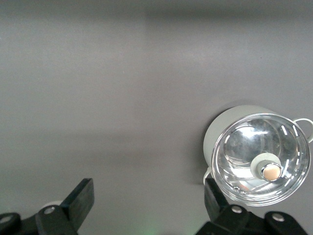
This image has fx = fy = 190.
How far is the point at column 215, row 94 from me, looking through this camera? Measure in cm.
56.9 cm

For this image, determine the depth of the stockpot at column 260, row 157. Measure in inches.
17.0 in

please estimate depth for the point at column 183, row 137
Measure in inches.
23.7 in

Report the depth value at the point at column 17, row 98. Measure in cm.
60.6 cm

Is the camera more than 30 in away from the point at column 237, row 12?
no

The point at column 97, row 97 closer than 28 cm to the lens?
no

